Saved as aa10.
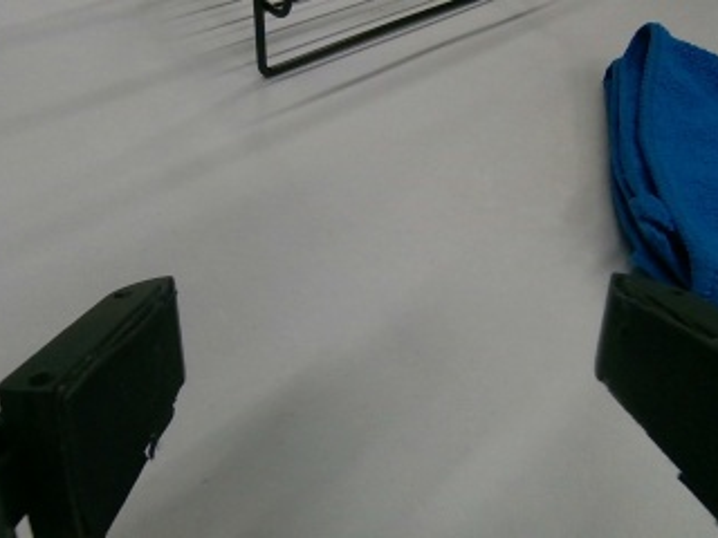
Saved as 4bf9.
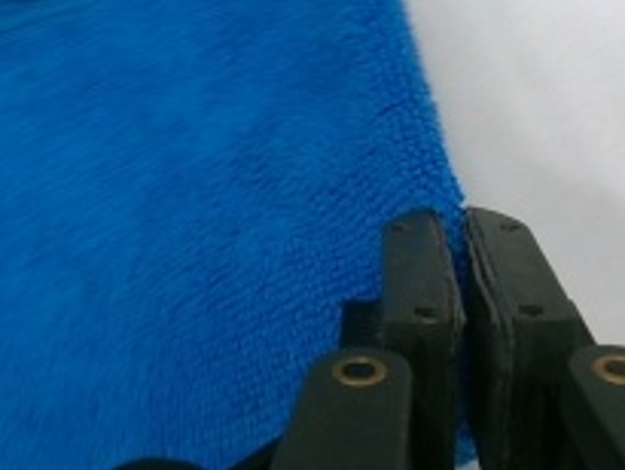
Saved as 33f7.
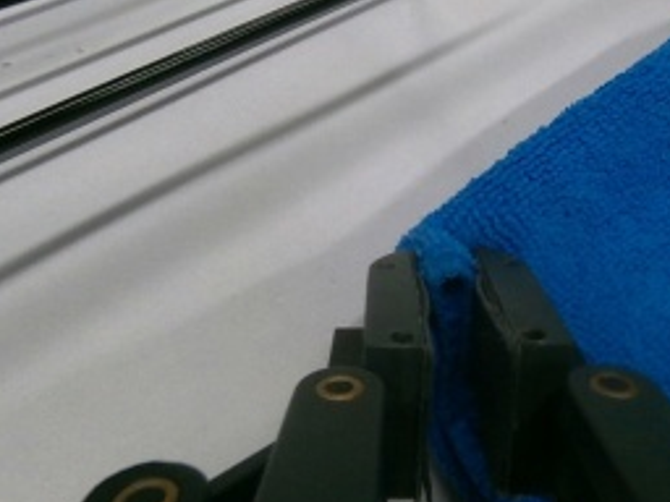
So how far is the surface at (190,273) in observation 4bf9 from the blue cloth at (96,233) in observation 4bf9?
Looks like 34 millimeters.

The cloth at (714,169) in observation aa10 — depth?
Estimated at 214 millimeters.

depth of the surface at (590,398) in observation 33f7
I'd estimate 61 millimeters.

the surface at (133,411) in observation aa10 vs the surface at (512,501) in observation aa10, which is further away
The surface at (512,501) in observation aa10, I'd say.

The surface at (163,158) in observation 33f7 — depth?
Close to 126 millimeters.

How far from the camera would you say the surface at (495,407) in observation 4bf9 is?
74 millimeters or so.

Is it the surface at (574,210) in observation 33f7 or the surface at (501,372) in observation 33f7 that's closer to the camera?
The surface at (501,372) in observation 33f7 is closest.

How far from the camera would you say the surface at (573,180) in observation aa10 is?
Somewhere near 213 millimeters.

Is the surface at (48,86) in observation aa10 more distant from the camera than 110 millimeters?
Yep

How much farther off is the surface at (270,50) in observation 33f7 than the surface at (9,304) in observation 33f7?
The surface at (270,50) in observation 33f7 sits 32 millimeters further back.

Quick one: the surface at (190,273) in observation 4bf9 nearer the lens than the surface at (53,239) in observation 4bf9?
Yep

